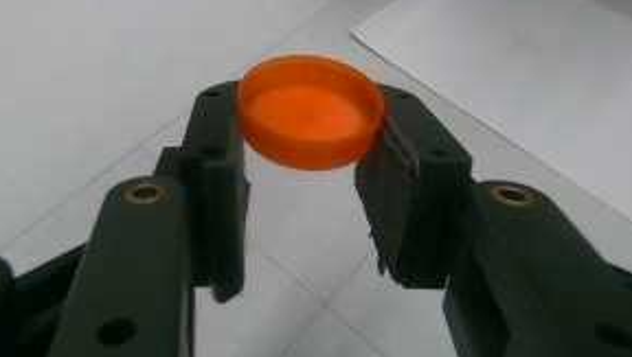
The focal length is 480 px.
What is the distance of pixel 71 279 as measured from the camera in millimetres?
74

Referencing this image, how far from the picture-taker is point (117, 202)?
0.073m

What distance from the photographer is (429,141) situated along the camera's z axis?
0.091 meters

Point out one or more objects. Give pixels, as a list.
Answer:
- shallow orange cap [310,112]

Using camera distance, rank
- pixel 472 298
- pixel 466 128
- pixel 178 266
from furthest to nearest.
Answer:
pixel 466 128, pixel 472 298, pixel 178 266

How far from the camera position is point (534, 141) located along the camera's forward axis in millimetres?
196

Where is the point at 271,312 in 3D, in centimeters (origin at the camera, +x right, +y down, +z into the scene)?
(-1.4, 4.2, 14.9)

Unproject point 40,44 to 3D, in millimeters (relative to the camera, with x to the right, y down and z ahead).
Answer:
(-125, -61, 204)

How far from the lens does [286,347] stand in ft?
0.470

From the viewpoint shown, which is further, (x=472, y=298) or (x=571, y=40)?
(x=571, y=40)

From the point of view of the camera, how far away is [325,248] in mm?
163

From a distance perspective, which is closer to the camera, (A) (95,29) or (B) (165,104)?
(B) (165,104)

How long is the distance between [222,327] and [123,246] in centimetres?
8.8

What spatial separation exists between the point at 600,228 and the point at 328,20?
14.2cm

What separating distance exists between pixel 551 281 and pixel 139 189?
6.2 centimetres

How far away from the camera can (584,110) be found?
208mm

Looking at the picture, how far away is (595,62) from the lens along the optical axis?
0.225 meters

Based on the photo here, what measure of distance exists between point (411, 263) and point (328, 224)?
77mm
